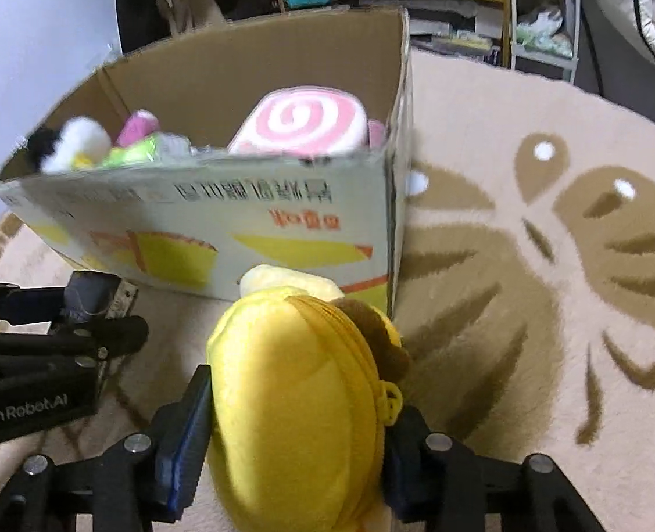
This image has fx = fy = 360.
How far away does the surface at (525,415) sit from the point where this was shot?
13.8 cm.
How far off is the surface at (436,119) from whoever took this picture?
28.7 cm.
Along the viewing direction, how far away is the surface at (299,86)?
22.6 cm.
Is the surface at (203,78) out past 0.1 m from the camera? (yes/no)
Yes.
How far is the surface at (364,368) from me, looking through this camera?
9.3 cm.
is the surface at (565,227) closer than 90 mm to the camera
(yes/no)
No.
